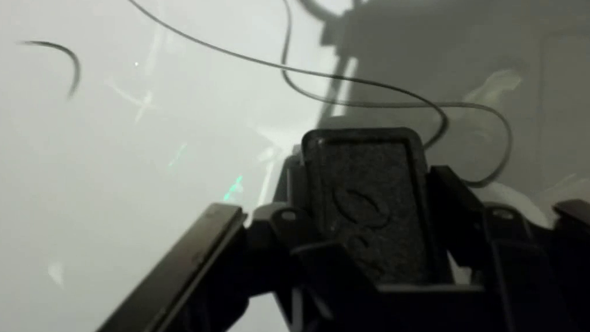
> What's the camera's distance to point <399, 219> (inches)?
About 5.8 in
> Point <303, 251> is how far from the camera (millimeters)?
About 100 mm
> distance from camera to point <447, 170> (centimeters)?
About 15.9 cm
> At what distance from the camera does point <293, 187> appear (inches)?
About 5.7 in
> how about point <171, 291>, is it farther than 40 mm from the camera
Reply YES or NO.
YES
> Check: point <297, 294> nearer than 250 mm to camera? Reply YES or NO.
YES
